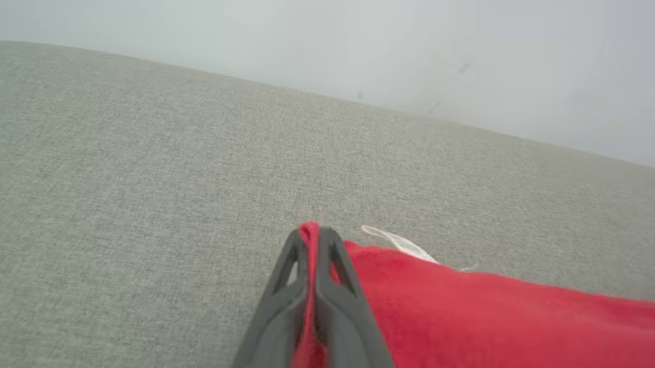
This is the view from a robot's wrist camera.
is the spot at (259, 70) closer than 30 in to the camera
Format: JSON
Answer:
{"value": true}
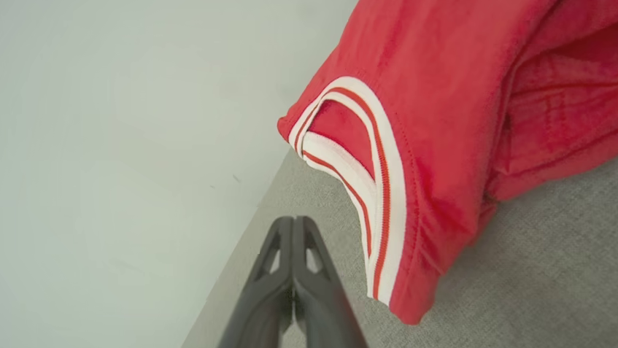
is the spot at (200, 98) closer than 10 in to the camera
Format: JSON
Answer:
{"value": false}
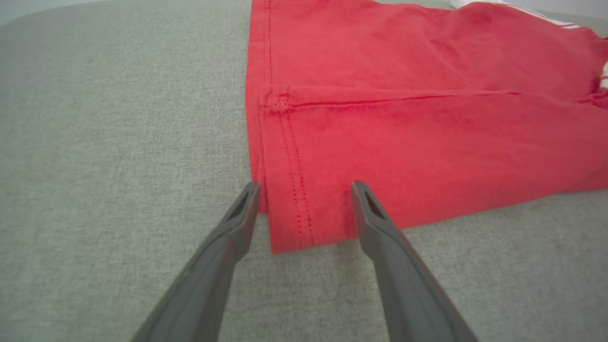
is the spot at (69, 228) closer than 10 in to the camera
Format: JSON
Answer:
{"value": true}
